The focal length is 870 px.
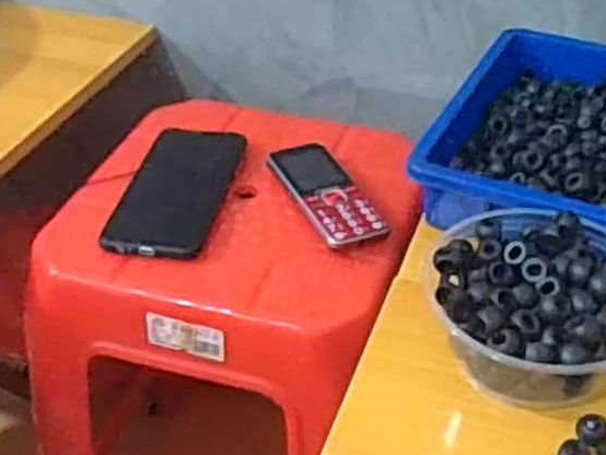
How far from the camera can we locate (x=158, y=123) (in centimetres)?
80.6

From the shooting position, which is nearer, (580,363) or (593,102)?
(580,363)

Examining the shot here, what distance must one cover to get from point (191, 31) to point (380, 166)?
0.935ft

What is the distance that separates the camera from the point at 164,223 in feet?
2.200

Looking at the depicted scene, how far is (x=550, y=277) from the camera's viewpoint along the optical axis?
0.490 meters

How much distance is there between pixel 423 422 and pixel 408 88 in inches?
16.70

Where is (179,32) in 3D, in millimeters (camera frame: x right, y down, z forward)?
(-128, -203, 913)

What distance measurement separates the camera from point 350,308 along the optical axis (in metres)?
0.622

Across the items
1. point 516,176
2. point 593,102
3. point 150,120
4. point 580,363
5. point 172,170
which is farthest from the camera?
point 150,120

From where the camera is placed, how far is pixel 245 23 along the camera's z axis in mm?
874

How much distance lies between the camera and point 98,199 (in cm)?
70.5

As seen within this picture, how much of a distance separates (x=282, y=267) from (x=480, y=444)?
222 millimetres

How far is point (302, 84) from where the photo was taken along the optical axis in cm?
88.3

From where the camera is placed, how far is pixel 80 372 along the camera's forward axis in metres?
0.700

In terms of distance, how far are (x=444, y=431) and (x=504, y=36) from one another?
38.8 centimetres

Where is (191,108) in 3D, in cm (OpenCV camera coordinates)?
(-10.5, -11.3, 83.4)

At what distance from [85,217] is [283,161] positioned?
0.546ft

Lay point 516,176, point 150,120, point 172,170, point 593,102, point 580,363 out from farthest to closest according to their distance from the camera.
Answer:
point 150,120 → point 172,170 → point 593,102 → point 516,176 → point 580,363

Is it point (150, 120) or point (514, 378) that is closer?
point (514, 378)

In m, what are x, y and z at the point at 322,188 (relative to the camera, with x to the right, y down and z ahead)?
(0.015, -0.031, 0.693)

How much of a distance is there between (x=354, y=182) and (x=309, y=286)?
115 mm

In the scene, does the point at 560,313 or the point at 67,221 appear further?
the point at 67,221

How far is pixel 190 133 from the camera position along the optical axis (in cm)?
78.2
